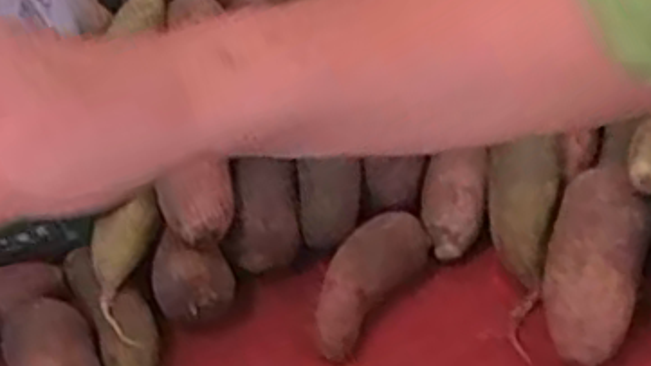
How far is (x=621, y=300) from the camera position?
819mm

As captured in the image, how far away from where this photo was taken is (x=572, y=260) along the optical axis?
0.829m

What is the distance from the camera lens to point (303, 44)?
346 mm

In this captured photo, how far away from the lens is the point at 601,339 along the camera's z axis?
806 millimetres

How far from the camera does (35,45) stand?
1.024ft

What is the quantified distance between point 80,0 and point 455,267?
1.366 feet

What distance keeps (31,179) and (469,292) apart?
2.080 feet

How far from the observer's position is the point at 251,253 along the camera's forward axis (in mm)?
867

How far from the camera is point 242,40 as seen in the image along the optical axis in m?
0.334

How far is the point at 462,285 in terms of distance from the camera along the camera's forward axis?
90.4cm

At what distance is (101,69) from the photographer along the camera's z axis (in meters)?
0.318

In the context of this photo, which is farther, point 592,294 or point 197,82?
point 592,294

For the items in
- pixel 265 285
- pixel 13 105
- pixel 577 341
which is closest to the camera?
pixel 13 105

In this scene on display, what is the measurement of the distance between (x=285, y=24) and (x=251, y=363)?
0.530 meters

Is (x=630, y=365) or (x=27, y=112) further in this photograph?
(x=630, y=365)

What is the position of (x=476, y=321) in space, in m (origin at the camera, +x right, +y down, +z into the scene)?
(0.128, 0.117, 0.887)

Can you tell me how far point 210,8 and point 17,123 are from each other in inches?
28.21

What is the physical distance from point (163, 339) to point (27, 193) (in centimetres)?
52.8

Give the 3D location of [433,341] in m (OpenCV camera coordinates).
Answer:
(0.090, 0.132, 0.868)

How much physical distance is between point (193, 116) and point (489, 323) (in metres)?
0.607

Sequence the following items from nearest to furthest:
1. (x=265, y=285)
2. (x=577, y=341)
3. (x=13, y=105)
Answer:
1. (x=13, y=105)
2. (x=577, y=341)
3. (x=265, y=285)

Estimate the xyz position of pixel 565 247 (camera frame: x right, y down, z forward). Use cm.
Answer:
(19.0, 5.2, 84.2)

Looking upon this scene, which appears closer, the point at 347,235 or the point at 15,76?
the point at 15,76
